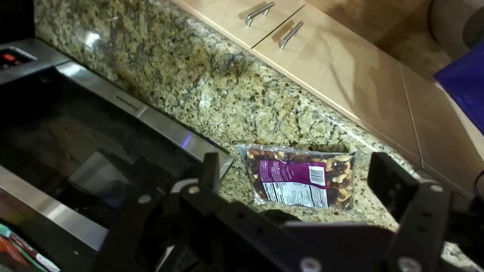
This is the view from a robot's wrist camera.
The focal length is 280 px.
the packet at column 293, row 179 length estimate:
18.7 cm
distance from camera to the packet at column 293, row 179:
49.4 cm
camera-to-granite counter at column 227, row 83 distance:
48.5 cm
